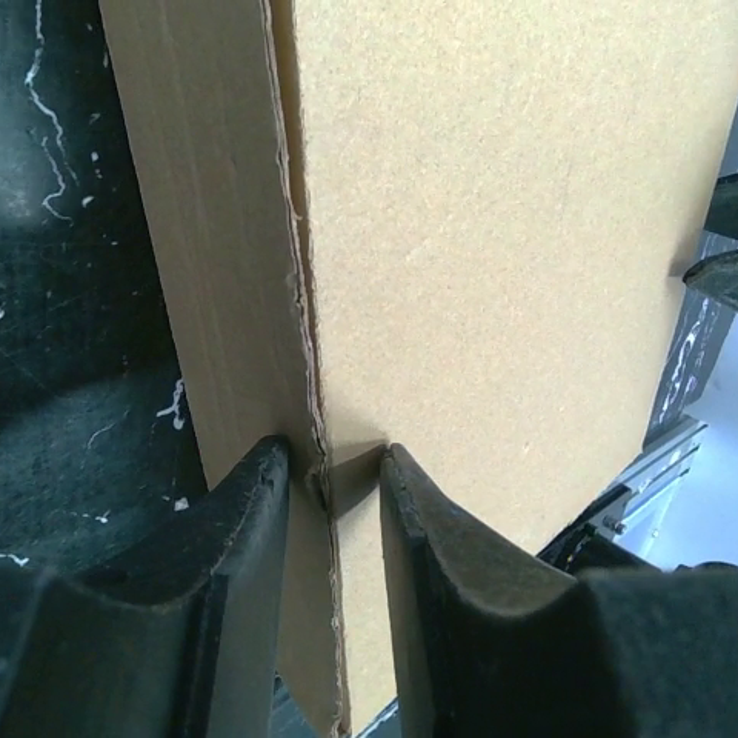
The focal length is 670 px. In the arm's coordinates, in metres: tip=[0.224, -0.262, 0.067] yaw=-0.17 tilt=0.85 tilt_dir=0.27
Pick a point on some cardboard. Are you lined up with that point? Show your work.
Cardboard: pixel (429, 168)
Going straight down, the gripper lands at: (332, 454)
Gap right in the picture ~ 0.015 m
Gap up in the picture ~ 0.062 m
Picture right, in the arm's axes = (cos(yaw), sin(yaw)) = (cos(-0.17), sin(-0.17)) = (0.986, -0.169)
Picture up, in the arm's axes = (-sin(yaw), cos(yaw)) = (0.169, 0.986)
Move = gap right * picture right + gap up * picture up = 0.015 * (0.986, -0.169) + 0.062 * (0.169, 0.986) = (0.025, 0.059) m
Goal = tip + move = (0.224, -0.262) + (0.025, 0.059) = (0.249, -0.203) m
Distance to move = sqrt(0.025**2 + 0.059**2) = 0.064 m
Lined up (within 0.02 m)? 0.064 >= 0.02, so no
